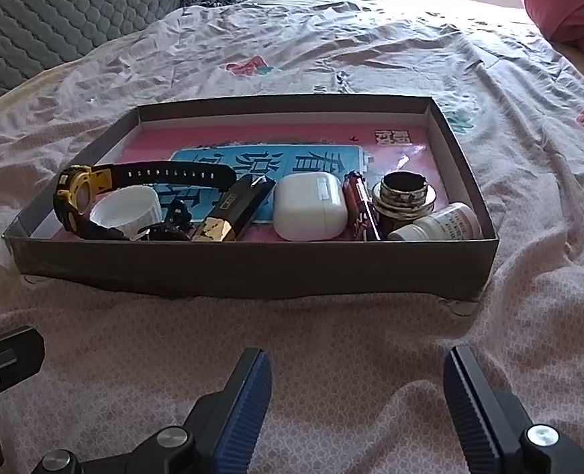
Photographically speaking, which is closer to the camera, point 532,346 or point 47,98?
point 532,346

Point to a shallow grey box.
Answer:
(258, 266)

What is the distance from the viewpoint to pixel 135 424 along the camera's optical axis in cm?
16.2

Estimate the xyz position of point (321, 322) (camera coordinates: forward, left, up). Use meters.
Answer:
(0.203, -0.014, -0.043)

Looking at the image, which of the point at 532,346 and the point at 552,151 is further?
the point at 552,151

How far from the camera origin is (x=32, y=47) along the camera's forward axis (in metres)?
0.706

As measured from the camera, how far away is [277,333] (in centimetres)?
20.3

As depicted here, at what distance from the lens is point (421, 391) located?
6.15 inches

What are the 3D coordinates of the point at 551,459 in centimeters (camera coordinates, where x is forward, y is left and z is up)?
(5.7, -4.7, -4.2)

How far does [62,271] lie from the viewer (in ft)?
0.751

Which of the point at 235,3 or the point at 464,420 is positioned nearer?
the point at 464,420

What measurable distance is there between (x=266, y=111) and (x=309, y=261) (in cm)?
23.3

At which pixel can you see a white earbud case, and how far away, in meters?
(309,206), 0.236 meters

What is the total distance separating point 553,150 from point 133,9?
1.190 metres

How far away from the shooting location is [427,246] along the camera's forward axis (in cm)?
18.5

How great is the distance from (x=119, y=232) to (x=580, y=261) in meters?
0.299

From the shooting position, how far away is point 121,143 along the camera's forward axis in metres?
0.374

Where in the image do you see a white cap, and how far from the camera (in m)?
(127,208), 0.265 m

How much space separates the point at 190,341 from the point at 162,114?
280 millimetres

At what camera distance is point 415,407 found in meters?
0.155

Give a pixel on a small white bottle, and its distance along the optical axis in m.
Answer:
(442,224), 0.202 m
